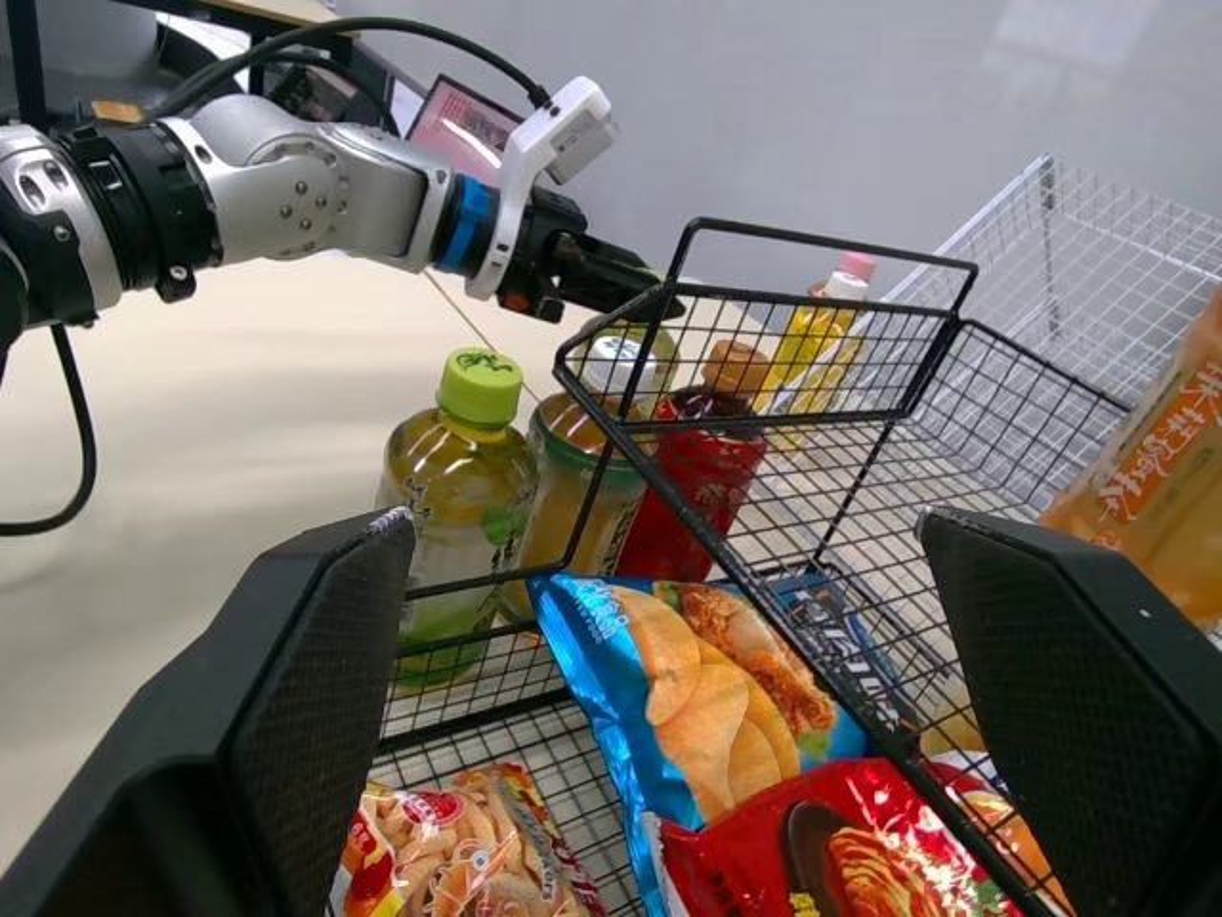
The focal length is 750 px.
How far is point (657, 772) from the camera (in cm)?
25.2
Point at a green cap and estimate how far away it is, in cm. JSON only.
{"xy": [482, 381], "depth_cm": 26.4}
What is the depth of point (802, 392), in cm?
50.1
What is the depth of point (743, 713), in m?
0.261
